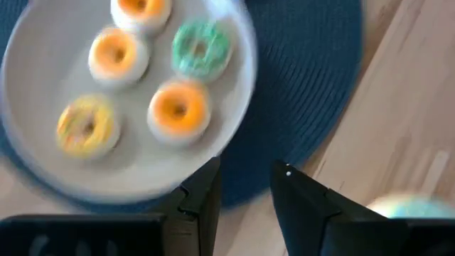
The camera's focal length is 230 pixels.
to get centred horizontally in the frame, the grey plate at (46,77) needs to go right.
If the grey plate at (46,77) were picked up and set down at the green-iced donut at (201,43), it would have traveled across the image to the right.
